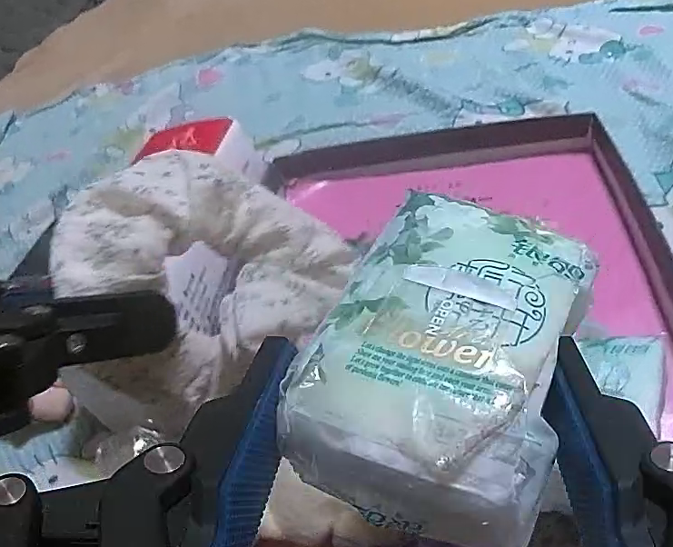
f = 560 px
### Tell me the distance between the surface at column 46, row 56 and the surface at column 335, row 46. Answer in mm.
I'd say 678 mm.

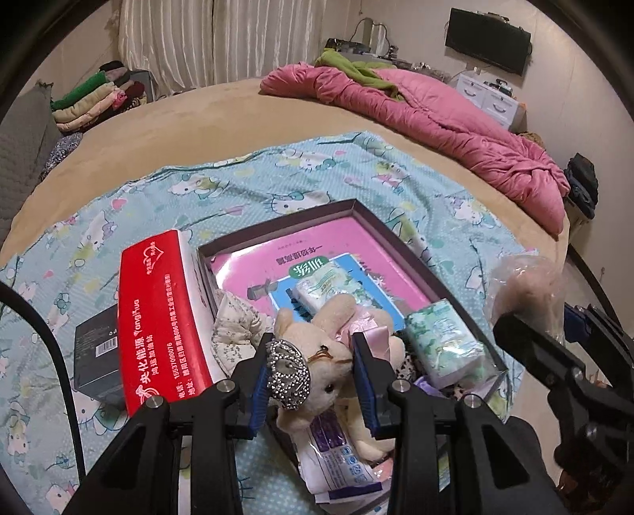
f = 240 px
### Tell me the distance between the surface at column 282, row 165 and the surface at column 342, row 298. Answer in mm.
I'd say 375 mm.

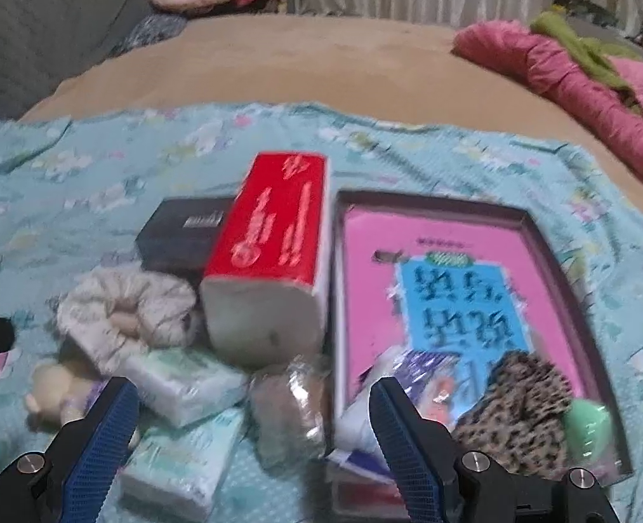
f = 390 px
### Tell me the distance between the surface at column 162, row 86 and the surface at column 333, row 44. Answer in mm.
I'd say 564 mm.

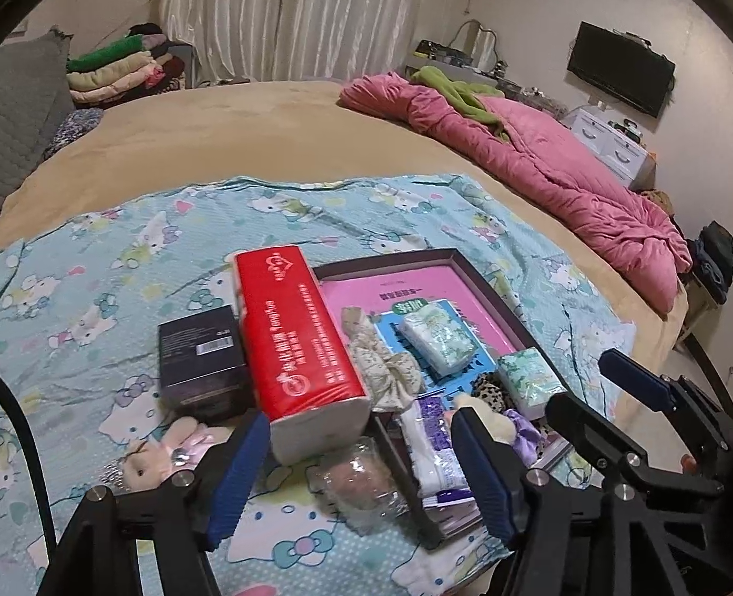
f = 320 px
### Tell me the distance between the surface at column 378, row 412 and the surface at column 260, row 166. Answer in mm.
I'd say 551 mm.

